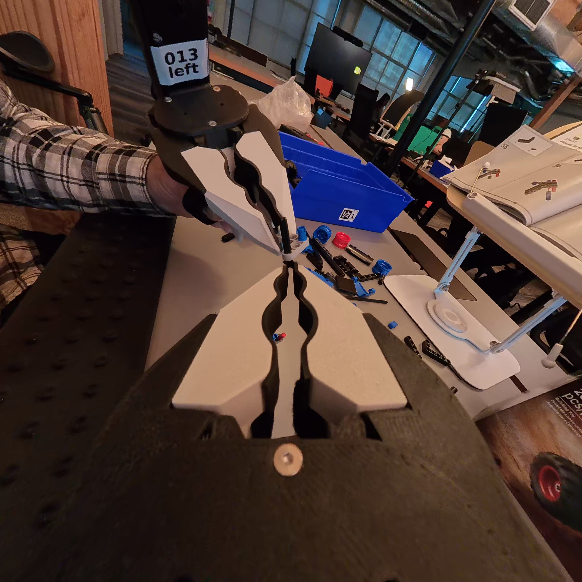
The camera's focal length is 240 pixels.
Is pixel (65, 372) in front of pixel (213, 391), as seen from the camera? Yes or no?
No.
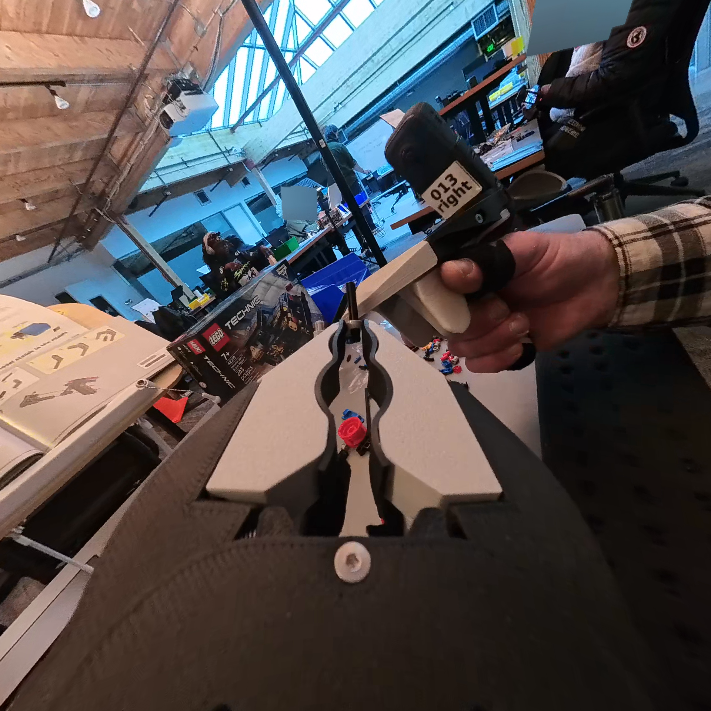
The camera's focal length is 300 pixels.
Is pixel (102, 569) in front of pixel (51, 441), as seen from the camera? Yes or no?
Yes.
